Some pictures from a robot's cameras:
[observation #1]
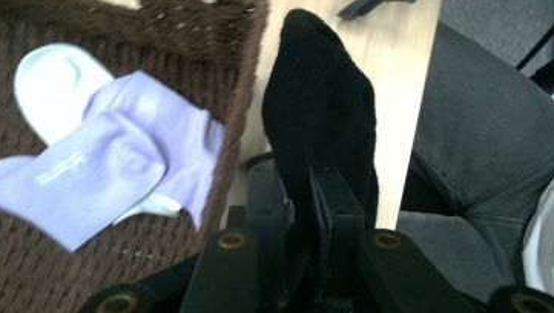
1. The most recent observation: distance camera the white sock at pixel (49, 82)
0.278 meters.
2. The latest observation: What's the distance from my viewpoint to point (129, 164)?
0.275 meters.
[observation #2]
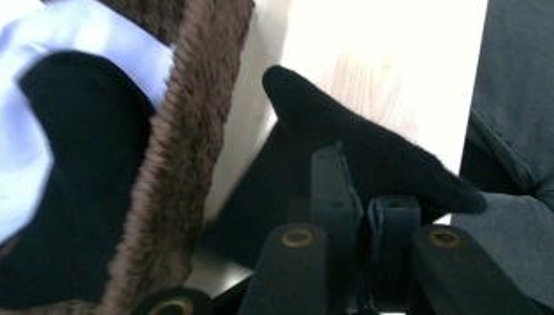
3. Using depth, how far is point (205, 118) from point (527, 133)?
0.381 meters.
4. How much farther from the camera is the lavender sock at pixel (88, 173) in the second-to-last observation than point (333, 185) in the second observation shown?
0.181 meters.
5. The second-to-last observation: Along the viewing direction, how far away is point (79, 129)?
0.269 meters.
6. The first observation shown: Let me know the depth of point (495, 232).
0.460 meters.
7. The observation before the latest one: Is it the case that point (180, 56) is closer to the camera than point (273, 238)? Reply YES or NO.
NO.
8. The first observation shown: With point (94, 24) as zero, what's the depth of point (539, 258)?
0.133 meters.
